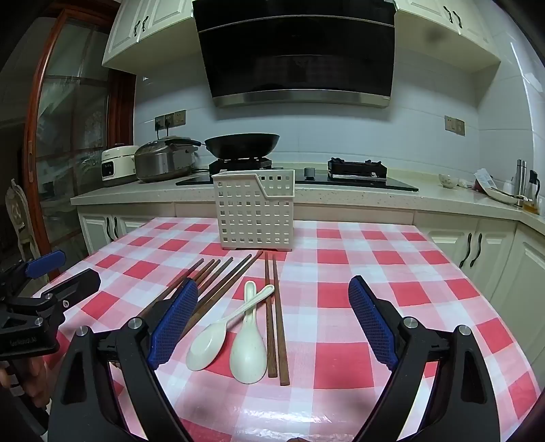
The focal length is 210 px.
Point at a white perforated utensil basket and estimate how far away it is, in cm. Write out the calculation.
Location: (254, 201)
Edge pixels: (253, 170), (253, 248)
Span in pixels = 248 − 170 = 78 px
Real span ≈ 14.8 cm
Depth = focal length × real span ÷ span in pixels = 210 × 14.8 ÷ 78 = 39.8 cm
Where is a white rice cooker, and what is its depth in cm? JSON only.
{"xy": [118, 160], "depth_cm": 90.0}
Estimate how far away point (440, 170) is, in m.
0.919
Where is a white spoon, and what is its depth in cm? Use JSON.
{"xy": [207, 344], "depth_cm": 17.1}
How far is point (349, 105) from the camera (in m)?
0.922
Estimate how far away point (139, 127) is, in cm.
116.2
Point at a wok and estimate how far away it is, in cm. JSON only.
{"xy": [237, 146], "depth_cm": 71.6}
